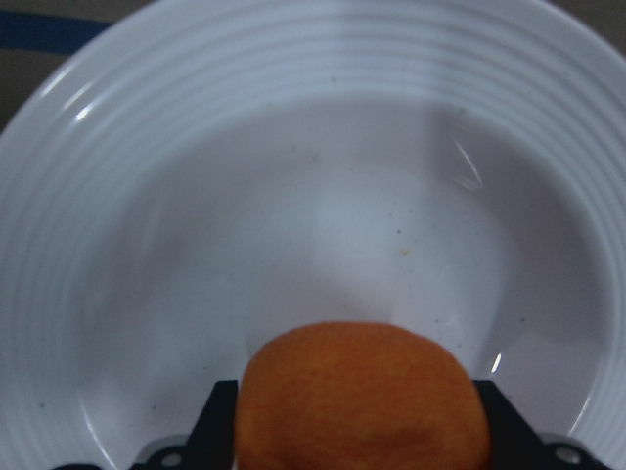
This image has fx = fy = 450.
- Camera view: the round plate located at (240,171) left or right of the gripper?
- Left.
- Is the separation between the orange and the tool tip below 0.09m? Yes or no?
- Yes.
- Find the distance between the round plate and the camera. Roughly is fine.
- About 0.13m.
